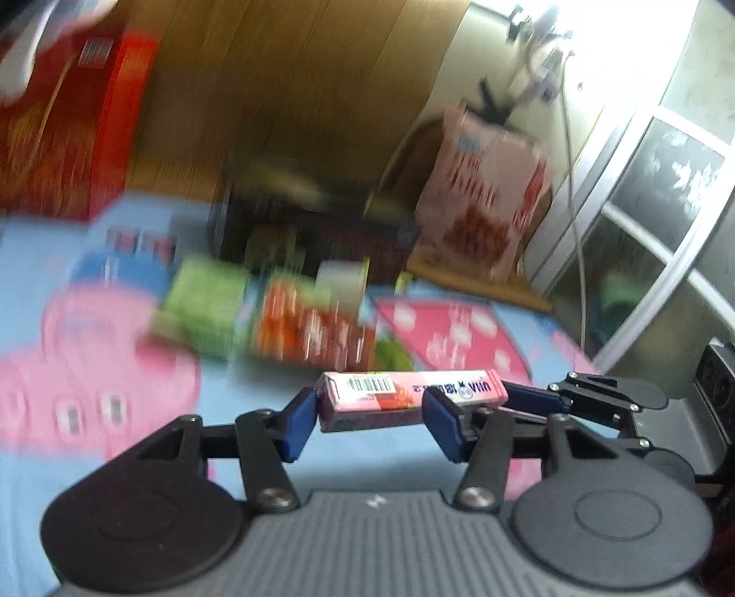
Depth-wise, of the spot at pixel [455, 325] and the spot at pixel [208, 278], the nearer is the spot at pixel [208, 278].
The spot at pixel [271, 452] lies at roughly 76 millimetres from the camera.
From where the picture was taken, the spot at pixel [423, 76] is about 366 millimetres away.
Straight-line distance, the spot at pixel [483, 60] to the spot at pixel [369, 308]: 422 millimetres.
The scene depth at the spot at pixel [483, 60] is 394 millimetres.
